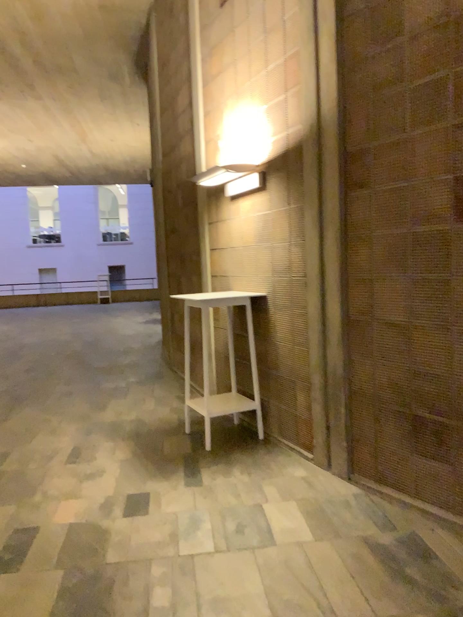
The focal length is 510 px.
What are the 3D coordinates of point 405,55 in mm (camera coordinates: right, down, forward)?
(914, -1290, 2691)

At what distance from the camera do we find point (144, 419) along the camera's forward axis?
4.62m

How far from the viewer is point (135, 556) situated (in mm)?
2525

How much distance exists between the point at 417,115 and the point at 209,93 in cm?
252

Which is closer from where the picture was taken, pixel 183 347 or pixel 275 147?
pixel 275 147

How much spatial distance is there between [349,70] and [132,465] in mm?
2935

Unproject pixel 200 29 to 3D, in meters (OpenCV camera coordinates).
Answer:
(-0.28, -2.54, 4.78)

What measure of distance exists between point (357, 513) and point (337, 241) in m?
1.59

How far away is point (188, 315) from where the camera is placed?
4.27 metres

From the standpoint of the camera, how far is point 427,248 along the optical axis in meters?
2.68

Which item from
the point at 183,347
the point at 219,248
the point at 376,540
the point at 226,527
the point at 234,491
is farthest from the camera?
the point at 219,248

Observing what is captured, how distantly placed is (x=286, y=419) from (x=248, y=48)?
287 centimetres

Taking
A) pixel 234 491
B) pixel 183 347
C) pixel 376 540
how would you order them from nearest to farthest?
pixel 376 540 → pixel 234 491 → pixel 183 347

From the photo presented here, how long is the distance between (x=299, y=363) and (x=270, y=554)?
142 centimetres

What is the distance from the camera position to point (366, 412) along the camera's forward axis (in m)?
3.14

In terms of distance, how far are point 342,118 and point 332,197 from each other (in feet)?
1.54

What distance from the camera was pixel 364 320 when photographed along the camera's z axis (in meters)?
3.09

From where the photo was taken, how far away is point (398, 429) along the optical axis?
294 cm

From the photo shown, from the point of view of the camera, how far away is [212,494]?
3.15 metres

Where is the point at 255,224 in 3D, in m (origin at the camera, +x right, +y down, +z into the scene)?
(0.20, -0.62, 4.09)

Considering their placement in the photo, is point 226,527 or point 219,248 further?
point 219,248

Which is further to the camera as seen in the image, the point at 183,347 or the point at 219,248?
the point at 219,248

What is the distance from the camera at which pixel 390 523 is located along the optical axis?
2729 mm
